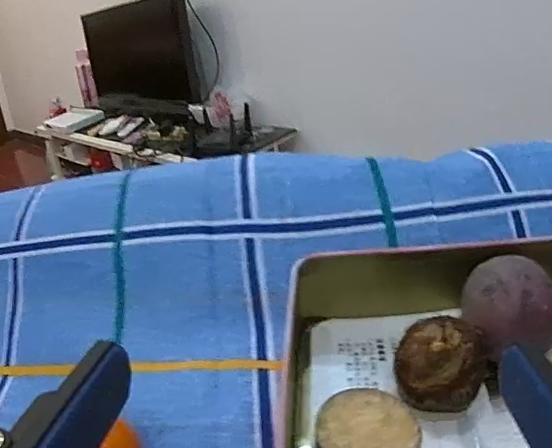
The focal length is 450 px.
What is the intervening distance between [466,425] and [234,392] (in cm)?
10.6

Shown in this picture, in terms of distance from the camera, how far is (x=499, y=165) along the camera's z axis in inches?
9.78

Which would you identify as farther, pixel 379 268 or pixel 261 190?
pixel 261 190

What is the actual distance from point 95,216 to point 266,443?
0.171 meters

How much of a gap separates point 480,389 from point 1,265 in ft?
0.947

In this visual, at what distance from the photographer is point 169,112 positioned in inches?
66.12

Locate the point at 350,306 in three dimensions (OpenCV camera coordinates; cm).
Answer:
(3.8, 4.3, 22.4)

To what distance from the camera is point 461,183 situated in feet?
0.803

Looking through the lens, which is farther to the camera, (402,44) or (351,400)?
(402,44)

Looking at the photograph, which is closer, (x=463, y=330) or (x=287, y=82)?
(x=463, y=330)

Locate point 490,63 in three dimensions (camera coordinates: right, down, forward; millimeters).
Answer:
(559, -427, 1025)

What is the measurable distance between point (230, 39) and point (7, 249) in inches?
58.00

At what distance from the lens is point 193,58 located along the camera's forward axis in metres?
1.566

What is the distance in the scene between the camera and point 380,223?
24.2 centimetres

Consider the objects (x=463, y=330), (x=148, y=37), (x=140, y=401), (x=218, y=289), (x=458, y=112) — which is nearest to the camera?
(x=463, y=330)

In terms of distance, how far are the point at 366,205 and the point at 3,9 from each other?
3.980 m

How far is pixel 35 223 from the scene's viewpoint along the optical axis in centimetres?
26.7

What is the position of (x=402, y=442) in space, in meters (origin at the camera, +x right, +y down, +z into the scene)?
(0.041, 0.073, 0.132)

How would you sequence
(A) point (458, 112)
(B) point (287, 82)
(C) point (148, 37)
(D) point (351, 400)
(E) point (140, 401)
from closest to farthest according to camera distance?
(D) point (351, 400)
(E) point (140, 401)
(A) point (458, 112)
(B) point (287, 82)
(C) point (148, 37)

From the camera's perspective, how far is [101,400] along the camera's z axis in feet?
0.305

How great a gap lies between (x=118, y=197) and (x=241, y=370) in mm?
134

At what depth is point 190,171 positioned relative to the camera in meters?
0.275

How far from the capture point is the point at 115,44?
5.837 feet
